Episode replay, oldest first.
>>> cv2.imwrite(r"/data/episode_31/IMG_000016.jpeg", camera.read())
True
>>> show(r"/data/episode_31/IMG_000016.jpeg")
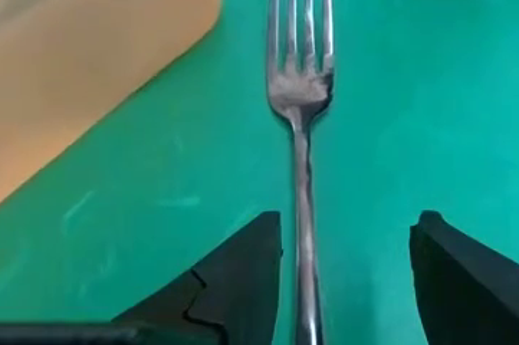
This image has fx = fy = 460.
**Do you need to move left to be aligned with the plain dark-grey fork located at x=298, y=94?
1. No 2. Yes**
2

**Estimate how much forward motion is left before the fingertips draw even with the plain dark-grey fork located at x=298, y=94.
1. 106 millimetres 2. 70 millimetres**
2

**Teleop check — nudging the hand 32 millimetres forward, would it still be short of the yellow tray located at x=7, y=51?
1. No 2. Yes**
1

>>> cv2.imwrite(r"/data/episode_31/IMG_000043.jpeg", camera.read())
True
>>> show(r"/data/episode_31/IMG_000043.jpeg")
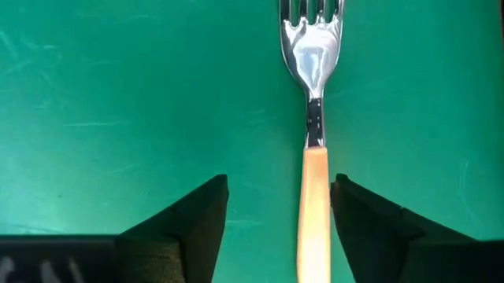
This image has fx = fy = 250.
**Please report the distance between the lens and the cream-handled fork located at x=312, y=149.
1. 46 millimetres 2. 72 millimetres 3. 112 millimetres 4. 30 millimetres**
3

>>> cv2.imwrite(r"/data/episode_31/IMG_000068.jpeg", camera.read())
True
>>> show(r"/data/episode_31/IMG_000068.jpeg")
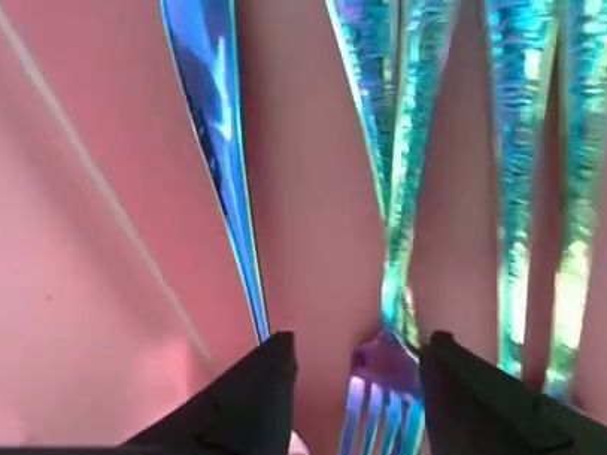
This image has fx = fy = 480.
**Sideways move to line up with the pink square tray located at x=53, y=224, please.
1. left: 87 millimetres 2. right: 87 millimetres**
1

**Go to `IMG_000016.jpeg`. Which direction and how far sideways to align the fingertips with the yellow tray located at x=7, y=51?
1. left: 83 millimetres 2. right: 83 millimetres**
1

